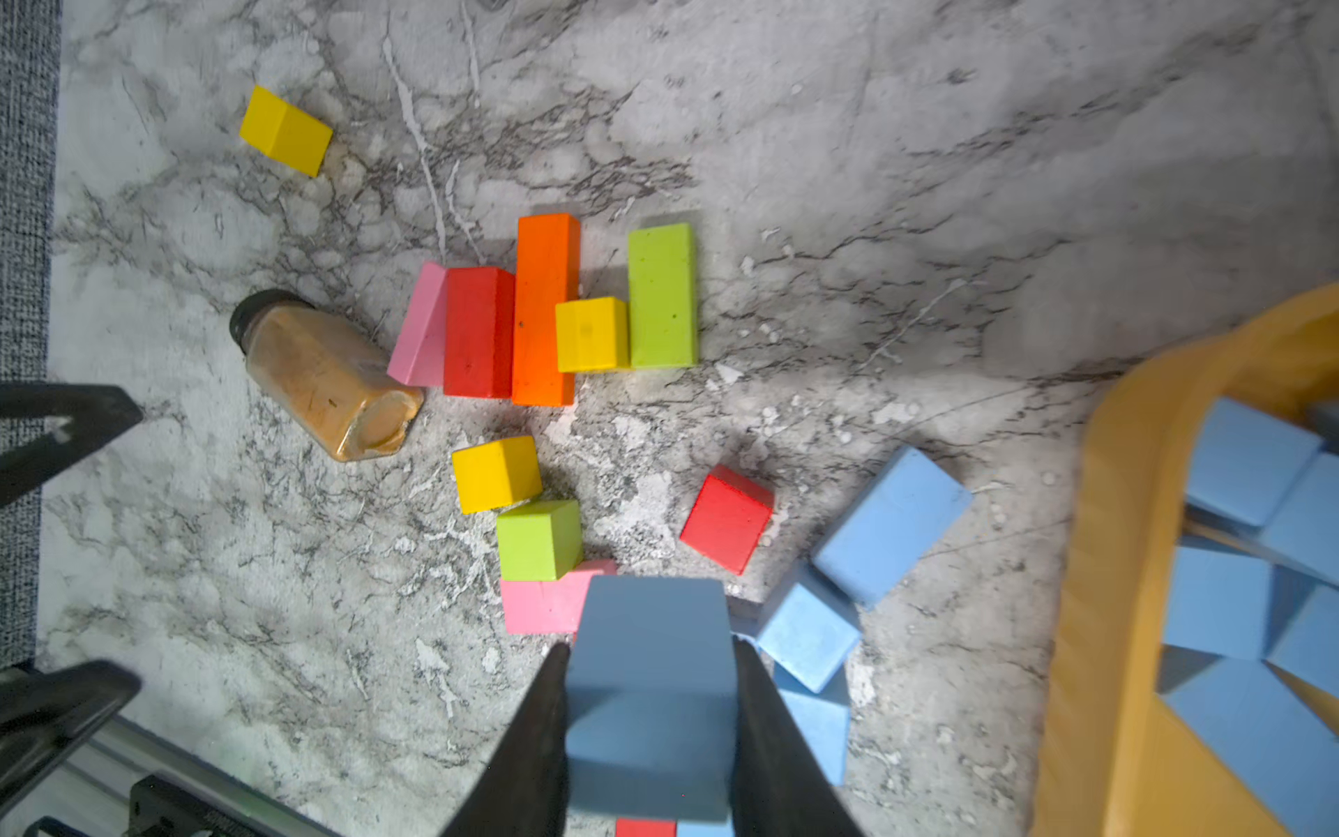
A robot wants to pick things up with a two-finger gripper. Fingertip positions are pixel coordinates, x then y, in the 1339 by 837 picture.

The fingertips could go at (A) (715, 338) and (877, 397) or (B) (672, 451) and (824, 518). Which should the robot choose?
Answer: B

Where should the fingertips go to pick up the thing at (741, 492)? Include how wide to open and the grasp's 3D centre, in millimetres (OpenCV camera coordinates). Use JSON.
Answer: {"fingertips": [[684, 483], [785, 542]], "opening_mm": 51, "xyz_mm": [37, 45, 214]}

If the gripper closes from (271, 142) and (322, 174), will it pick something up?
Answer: Yes

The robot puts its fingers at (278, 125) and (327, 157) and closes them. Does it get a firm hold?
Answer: Yes

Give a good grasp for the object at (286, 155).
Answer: [[278, 187], [328, 91]]

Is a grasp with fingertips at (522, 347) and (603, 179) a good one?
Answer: No

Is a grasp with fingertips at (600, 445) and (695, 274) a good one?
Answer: No

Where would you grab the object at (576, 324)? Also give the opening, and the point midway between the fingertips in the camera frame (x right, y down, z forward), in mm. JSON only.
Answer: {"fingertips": [[593, 390], [682, 213]], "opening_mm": 90, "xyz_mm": [-8, -46, 228]}

